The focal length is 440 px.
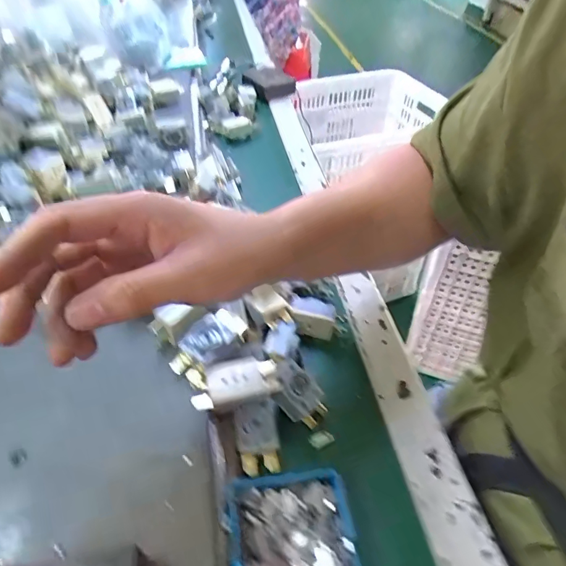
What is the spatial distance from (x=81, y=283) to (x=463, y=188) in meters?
0.280

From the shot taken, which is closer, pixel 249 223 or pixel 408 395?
pixel 249 223

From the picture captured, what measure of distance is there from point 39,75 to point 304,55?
165.3cm

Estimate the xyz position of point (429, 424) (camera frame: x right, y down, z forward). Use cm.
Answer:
(11.0, 10.6, 32.9)

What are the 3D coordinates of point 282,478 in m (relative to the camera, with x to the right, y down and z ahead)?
(0.000, 0.124, 0.278)

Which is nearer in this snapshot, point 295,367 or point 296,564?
point 296,564

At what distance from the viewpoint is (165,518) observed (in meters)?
0.253

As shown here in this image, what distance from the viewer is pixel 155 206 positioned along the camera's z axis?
0.700 ft

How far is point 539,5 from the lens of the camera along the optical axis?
0.240m

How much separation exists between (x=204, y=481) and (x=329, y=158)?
0.786 meters

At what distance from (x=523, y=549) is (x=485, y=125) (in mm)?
270

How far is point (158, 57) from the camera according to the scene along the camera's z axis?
30.26 inches

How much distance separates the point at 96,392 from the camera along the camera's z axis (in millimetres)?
309

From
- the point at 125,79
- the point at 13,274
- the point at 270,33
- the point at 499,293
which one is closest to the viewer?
the point at 13,274

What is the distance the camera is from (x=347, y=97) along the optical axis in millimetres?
1237

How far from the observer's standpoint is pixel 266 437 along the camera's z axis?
12.16 inches

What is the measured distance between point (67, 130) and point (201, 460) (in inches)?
16.22

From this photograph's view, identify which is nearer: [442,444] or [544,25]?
[544,25]

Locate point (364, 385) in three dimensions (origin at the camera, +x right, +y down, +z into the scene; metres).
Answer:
(0.068, 0.085, 0.363)

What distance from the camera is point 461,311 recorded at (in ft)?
3.263

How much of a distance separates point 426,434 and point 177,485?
0.180 meters

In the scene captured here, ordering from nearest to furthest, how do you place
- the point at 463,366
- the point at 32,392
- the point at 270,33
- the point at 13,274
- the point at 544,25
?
1. the point at 13,274
2. the point at 544,25
3. the point at 32,392
4. the point at 463,366
5. the point at 270,33

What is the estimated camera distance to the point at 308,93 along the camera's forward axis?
1.160 metres
